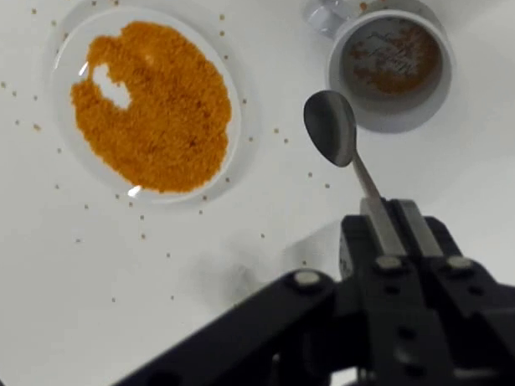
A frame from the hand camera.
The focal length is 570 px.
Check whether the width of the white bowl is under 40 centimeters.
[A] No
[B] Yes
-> B
